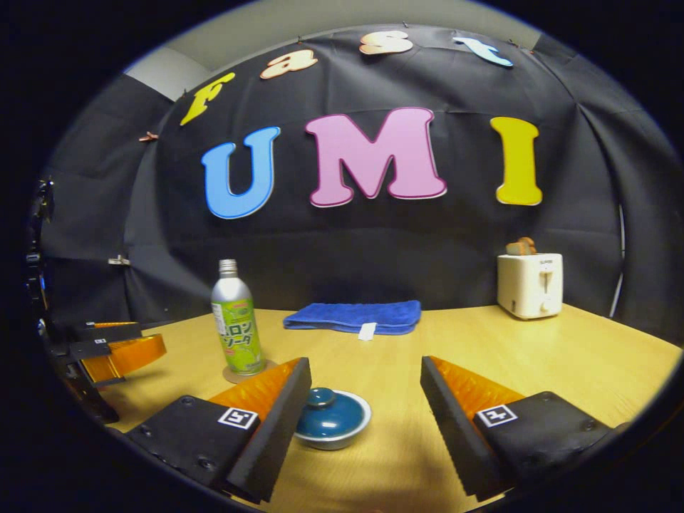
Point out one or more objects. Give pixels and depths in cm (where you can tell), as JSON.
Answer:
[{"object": "folded blue towel", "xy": [355, 315], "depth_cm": 57.6}, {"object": "dark blue teacup", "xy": [333, 419], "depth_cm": 12.7}, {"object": "wooden table", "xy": [548, 364]}, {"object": "bottle", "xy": [237, 320], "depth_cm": 29.2}, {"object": "white toaster", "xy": [529, 283], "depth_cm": 36.5}]

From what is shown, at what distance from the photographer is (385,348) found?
0.39 metres

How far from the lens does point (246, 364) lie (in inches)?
11.37

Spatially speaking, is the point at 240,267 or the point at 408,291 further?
the point at 240,267

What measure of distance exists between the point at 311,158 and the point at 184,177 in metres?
0.56

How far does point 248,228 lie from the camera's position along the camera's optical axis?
694 mm

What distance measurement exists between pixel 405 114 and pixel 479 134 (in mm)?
214

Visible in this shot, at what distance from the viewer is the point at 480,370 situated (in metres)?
0.24

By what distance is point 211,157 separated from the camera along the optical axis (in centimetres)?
64.7

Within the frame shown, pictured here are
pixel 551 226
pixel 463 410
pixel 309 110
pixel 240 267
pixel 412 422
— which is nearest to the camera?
pixel 463 410

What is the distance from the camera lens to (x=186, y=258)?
79.4 centimetres

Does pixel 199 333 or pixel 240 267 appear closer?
pixel 199 333

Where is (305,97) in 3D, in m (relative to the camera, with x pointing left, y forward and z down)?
(0.134, 0.557, -0.578)

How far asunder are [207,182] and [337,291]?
0.63 metres

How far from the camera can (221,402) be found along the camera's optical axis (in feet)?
0.25

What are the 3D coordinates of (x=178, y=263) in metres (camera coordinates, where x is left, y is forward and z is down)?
(0.695, 0.785, 0.029)

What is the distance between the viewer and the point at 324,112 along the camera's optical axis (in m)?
0.56

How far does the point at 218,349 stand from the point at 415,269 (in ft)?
1.79
